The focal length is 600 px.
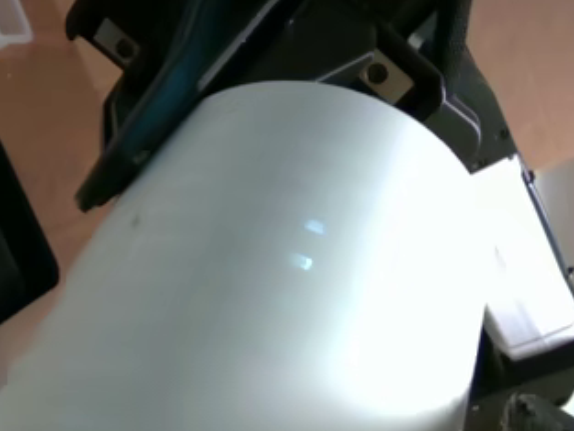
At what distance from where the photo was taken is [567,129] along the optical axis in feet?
3.121

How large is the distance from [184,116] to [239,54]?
0.073 ft

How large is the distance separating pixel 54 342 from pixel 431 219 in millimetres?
61

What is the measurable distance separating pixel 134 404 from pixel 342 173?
4.7 cm

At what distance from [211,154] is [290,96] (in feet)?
0.059

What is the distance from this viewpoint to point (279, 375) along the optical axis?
0.239 ft

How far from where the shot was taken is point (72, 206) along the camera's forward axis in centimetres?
75.4

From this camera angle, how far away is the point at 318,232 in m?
0.087

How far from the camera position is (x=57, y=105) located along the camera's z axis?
0.820 metres

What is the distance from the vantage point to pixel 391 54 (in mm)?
165

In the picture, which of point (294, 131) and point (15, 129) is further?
point (15, 129)

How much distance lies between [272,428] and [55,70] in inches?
34.83

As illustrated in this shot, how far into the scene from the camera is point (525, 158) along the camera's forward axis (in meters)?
0.950

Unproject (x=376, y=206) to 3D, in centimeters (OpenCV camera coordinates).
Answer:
(1.4, -0.1, 9.3)

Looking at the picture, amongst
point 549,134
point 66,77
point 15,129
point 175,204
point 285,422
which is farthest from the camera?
point 549,134

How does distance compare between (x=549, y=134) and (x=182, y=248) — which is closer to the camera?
(x=182, y=248)

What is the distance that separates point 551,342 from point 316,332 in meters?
0.348

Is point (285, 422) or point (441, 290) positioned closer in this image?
point (285, 422)

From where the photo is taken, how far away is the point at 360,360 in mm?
79

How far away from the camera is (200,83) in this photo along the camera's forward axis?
0.118 metres

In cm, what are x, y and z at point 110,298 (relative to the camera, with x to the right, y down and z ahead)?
(-2.4, 1.1, 8.1)

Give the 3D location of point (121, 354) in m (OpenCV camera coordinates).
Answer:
(-0.021, 0.017, 0.073)

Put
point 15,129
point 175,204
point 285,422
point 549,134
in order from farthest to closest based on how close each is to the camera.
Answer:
point 549,134, point 15,129, point 175,204, point 285,422
